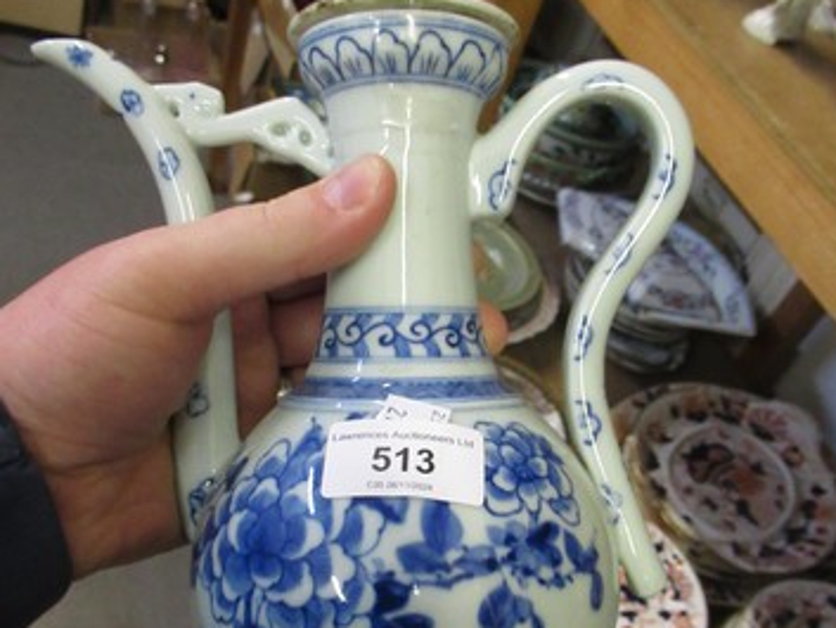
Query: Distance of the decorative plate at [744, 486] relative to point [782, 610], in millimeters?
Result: 174 mm
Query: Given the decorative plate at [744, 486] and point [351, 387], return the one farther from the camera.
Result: the decorative plate at [744, 486]
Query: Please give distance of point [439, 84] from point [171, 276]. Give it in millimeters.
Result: 173 mm
